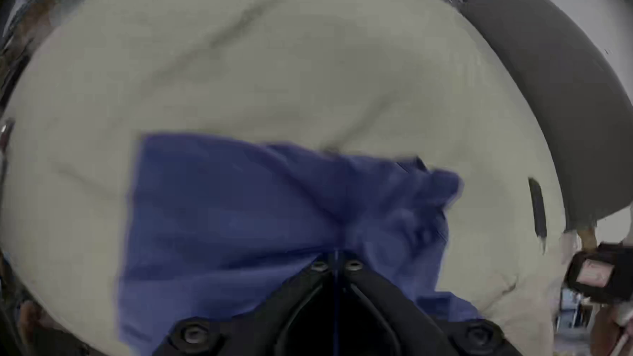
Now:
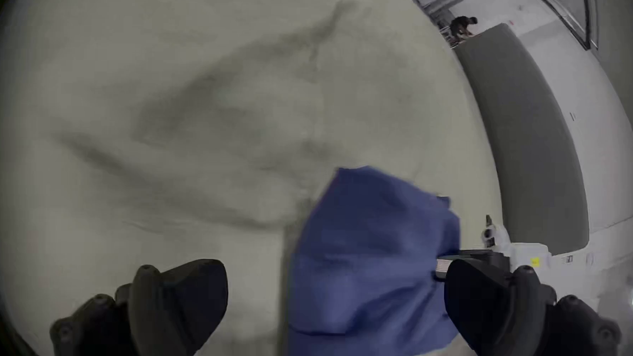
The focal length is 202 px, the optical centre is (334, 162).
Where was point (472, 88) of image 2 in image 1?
[490, 42]
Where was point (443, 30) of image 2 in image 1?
out of view
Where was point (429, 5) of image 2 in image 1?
out of view
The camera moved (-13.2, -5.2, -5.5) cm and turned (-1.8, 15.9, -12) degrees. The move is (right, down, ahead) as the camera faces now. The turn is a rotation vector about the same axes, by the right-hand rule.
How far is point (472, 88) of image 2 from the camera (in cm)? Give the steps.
Same point in image 1: (490, 42)
Lens distortion: too large to triangulate
Estimated depth: about 103.9 cm
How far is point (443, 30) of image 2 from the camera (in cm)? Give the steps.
Same point in image 1: out of view, so can't triangulate
Estimated depth: about 448.5 cm
